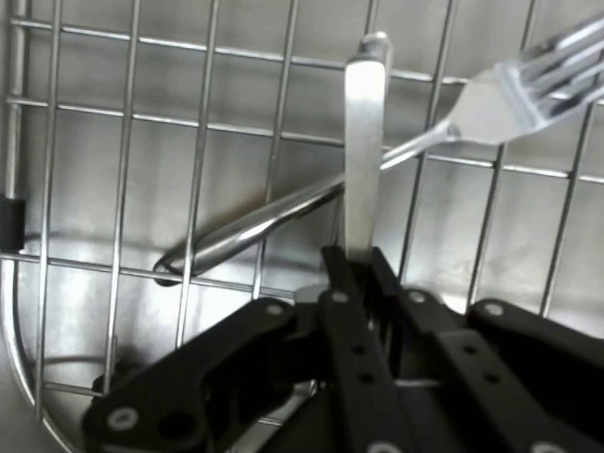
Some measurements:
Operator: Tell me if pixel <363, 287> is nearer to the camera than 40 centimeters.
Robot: Yes
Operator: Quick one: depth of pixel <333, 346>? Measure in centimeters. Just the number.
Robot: 10
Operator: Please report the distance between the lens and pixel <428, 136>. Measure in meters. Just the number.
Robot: 0.17
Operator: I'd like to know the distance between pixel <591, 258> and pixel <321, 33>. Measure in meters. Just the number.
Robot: 0.14
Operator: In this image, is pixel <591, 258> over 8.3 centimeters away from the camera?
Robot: Yes
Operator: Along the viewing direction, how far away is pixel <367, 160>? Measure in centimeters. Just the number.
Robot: 14
